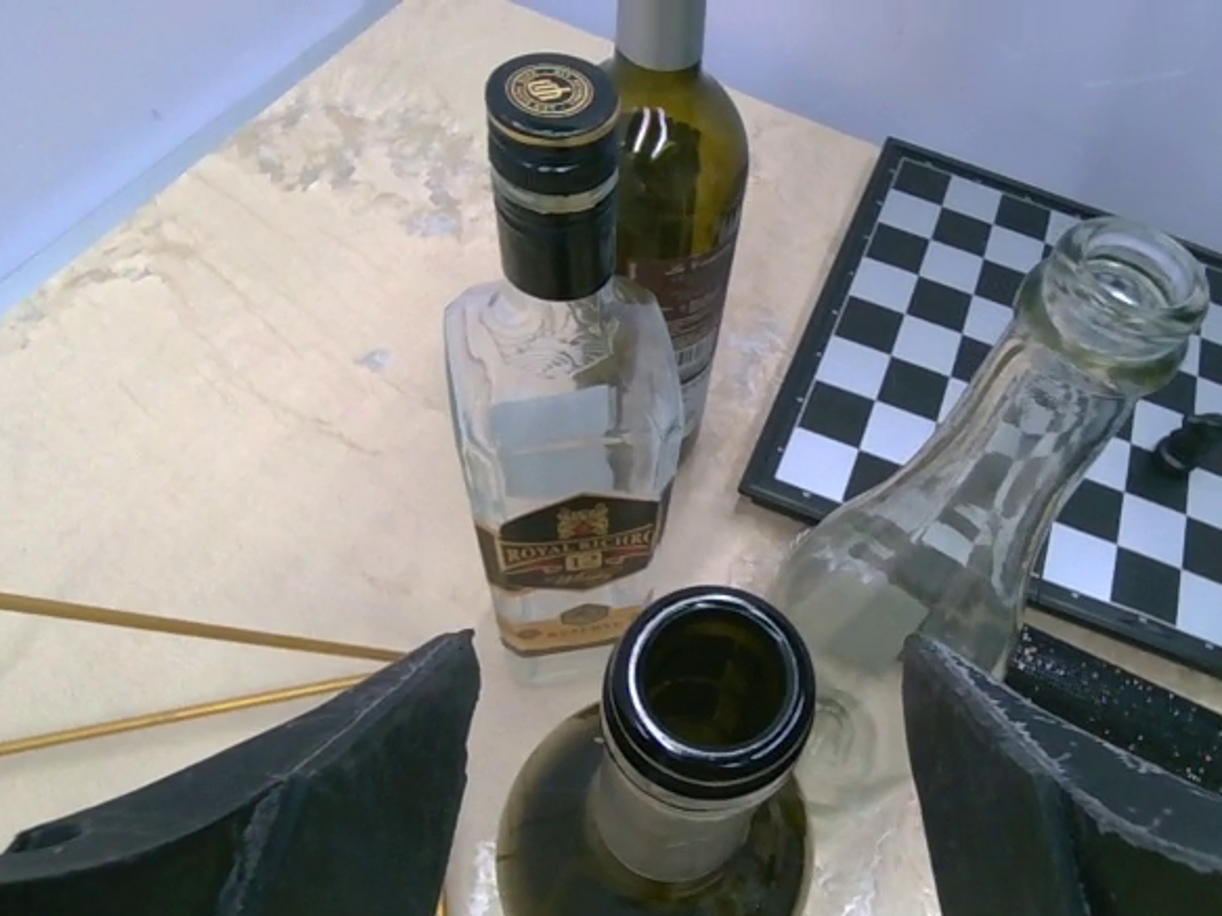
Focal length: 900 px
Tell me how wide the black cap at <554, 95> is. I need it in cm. 2.7 cm, roughly.
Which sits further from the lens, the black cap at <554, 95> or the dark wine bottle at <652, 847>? The black cap is the more distant one.
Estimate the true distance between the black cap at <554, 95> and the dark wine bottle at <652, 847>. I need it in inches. My estimate is 6.0 in.
